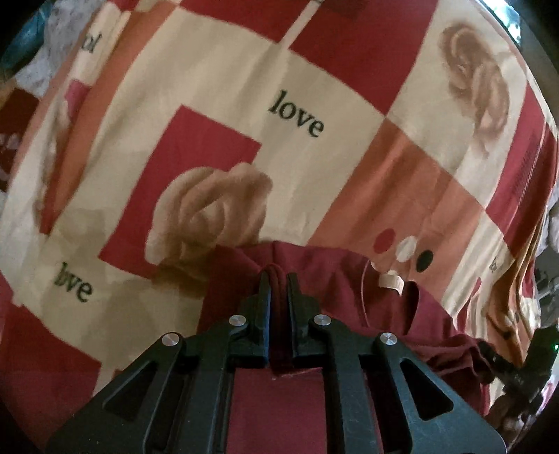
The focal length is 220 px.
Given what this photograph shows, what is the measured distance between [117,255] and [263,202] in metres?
0.14

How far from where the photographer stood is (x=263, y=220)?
0.21 metres

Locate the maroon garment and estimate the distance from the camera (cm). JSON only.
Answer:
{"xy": [388, 314], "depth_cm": 21.3}

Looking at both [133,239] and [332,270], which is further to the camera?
[332,270]

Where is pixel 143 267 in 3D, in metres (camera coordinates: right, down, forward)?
(-0.115, 0.033, 0.159)

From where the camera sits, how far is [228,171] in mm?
187

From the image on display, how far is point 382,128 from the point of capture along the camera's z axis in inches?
7.43

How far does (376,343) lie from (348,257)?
0.557 feet

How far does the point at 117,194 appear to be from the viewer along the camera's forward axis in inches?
5.98

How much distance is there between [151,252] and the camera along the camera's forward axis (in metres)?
0.17

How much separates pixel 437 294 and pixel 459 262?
0.06 metres

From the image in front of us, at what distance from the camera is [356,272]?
0.738ft

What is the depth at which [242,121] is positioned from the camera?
0.18 m

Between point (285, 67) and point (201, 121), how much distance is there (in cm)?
9.4

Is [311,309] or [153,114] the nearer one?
[311,309]

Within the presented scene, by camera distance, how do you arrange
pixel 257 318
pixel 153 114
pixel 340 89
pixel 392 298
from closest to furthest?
pixel 257 318 → pixel 153 114 → pixel 340 89 → pixel 392 298

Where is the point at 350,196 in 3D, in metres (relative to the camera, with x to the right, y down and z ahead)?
(0.078, -0.035, 0.217)

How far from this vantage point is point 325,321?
0.08 meters
